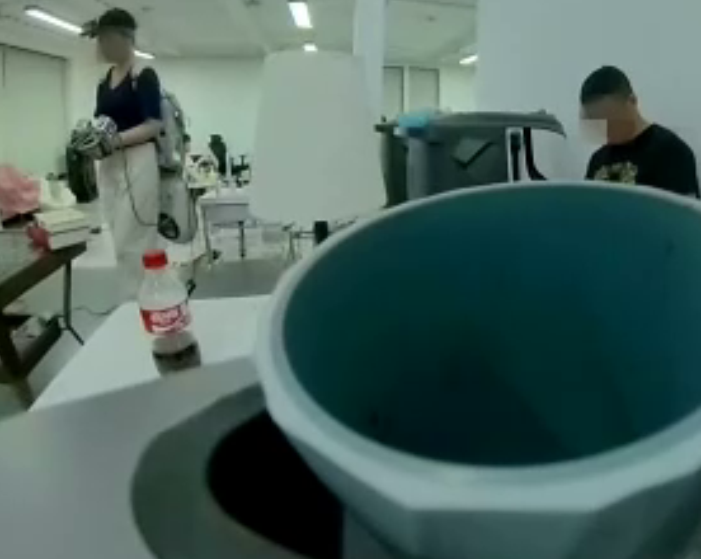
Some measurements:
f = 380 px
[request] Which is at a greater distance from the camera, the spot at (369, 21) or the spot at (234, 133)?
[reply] Checking the spot at (369, 21) against the spot at (234, 133), the farther from the camera turns out to be the spot at (234, 133).
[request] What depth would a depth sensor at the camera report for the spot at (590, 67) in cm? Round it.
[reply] Along the camera's viewing axis, the spot at (590, 67) is 126 centimeters out.
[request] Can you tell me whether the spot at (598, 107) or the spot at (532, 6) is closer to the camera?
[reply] Looking at the spot at (598, 107) and the spot at (532, 6), what sits nearer the lens is the spot at (598, 107).
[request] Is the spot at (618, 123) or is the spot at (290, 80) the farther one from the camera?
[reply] Comparing the spot at (618, 123) with the spot at (290, 80), the object at greater depth is the spot at (618, 123).
